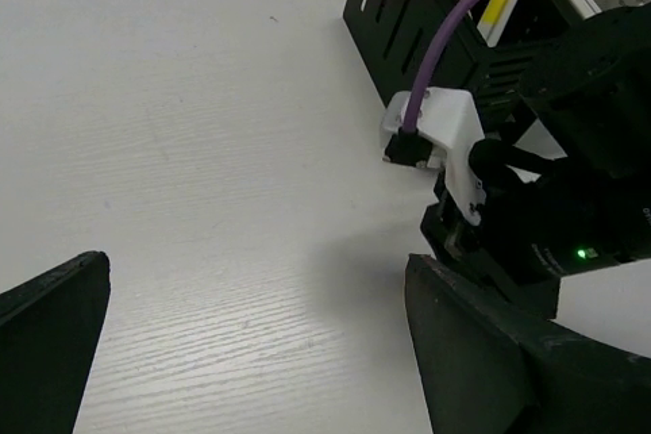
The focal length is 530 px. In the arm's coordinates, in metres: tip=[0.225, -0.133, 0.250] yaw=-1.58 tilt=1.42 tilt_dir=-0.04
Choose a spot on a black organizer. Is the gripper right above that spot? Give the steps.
Black organizer: at (408, 0)
Spot straight below the gripper: (214, 409)
Gap right in the image ≈ 0.133 m
Gap up in the image ≈ 0.297 m
Image right, in the arm's axes = (cos(yaw), sin(yaw)) = (cos(-1.58), sin(-1.58)) = (-0.009, -1.000)
Image up, in the arm's axes = (-sin(yaw), cos(yaw)) = (1.000, -0.009)
Move = gap right * image right + gap up * image up = 0.133 * (-0.009, -1.000) + 0.297 * (1.000, -0.009) = (0.296, -0.136) m
Target = tip + move = (0.225, -0.133) + (0.296, -0.136) = (0.521, -0.269) m
Length of the move = sqrt(0.296^2 + (-0.136)^2) = 0.326 m
Lined up (within 0.02 m)? 0.326 >= 0.02, so no
